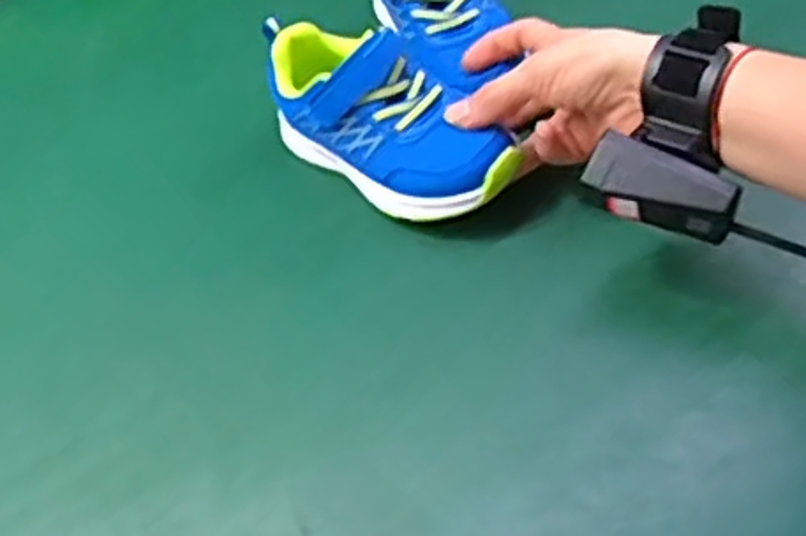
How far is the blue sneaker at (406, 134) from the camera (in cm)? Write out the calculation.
Edges: (265, 19), (485, 204)
Actual size across the line of sight ≈ 15.9 cm
Size in pixels = sqrt((485 - 265)^2 + (204 - 19)^2) = 287 px
Focal length ≈ 1020 px
Distance = focal length * actual size / size in pixels = 1020 * 15.9 / 287 = 56.5 cm
